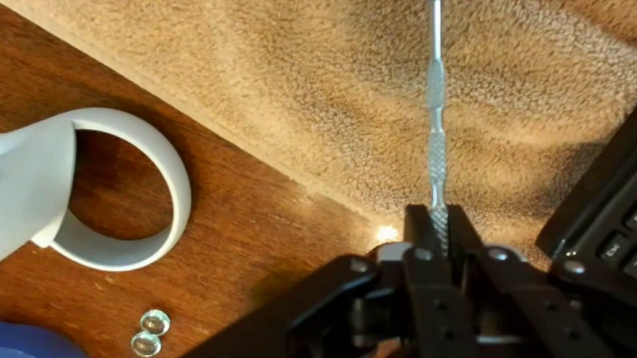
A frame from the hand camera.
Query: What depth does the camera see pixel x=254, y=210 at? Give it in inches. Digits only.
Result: 11.0
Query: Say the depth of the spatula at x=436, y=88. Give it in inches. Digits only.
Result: 6.8
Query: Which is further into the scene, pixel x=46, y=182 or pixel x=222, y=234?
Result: pixel x=222, y=234
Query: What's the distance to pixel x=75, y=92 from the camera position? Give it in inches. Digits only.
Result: 10.5
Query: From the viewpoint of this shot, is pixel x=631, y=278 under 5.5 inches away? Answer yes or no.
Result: yes
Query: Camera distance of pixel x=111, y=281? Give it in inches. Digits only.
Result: 12.2
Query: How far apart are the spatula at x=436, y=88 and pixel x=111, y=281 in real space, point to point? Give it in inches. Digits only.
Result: 9.7
